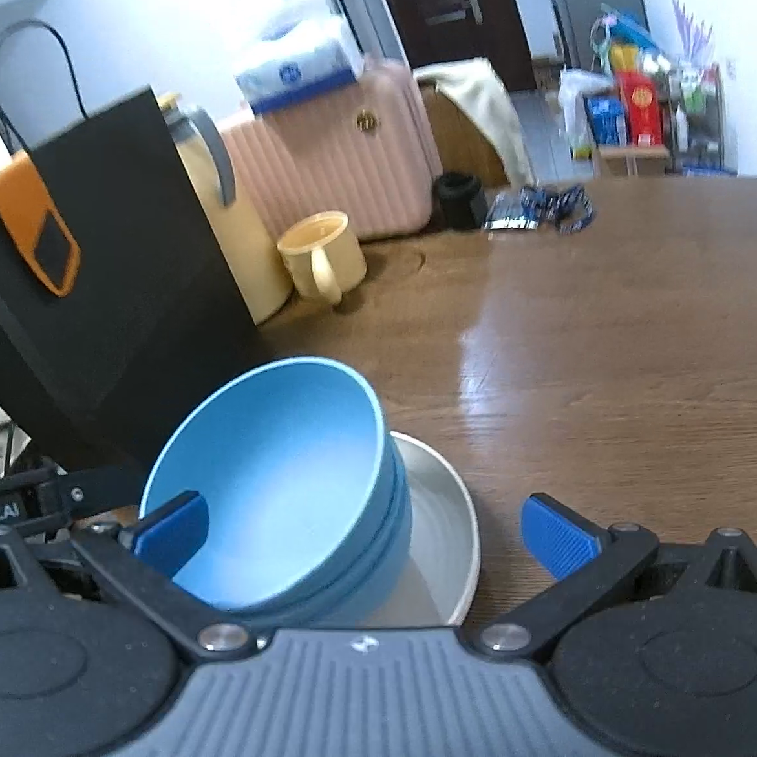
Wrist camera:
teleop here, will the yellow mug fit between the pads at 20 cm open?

yes

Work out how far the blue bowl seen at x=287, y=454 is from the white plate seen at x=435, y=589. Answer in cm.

12.8 cm

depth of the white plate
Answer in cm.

28.1 cm

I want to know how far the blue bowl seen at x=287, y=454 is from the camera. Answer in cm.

30.8 cm

